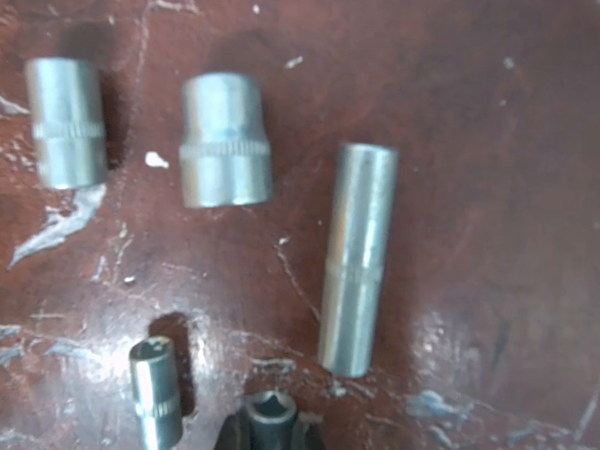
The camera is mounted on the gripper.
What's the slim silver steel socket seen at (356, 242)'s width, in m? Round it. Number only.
0.01
